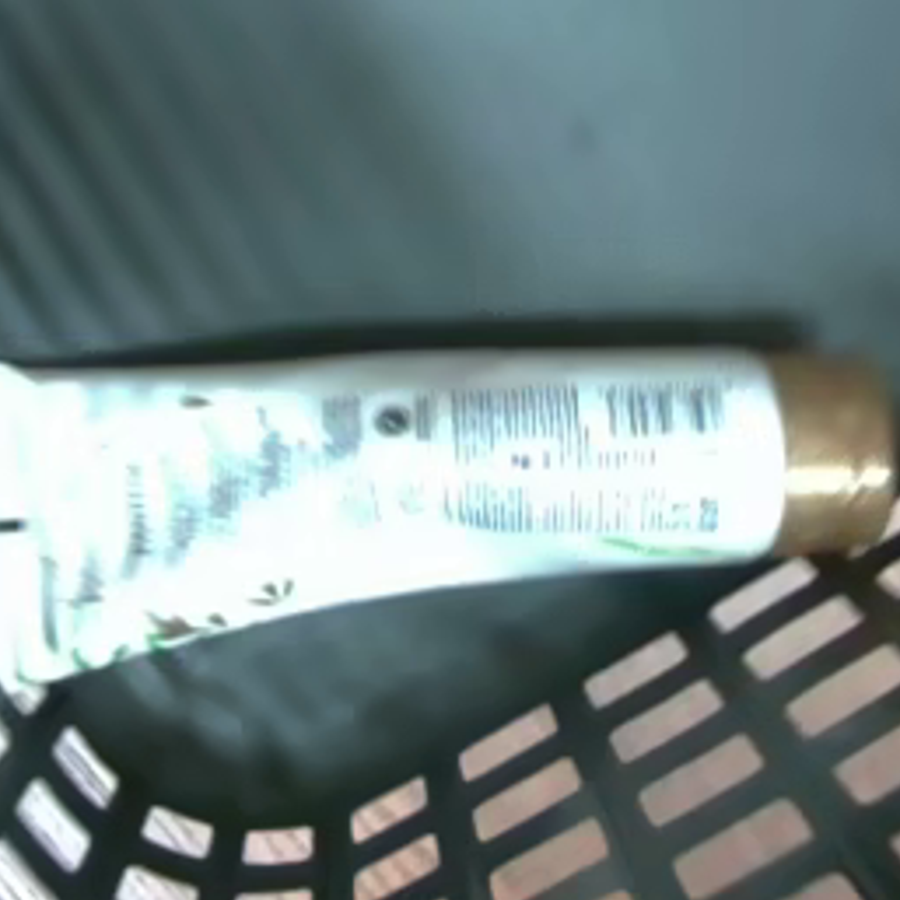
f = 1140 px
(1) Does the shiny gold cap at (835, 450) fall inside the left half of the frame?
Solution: No.
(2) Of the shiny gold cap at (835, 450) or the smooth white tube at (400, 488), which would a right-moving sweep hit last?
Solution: The shiny gold cap.
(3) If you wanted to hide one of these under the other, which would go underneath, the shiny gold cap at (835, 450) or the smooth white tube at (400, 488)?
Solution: The shiny gold cap.
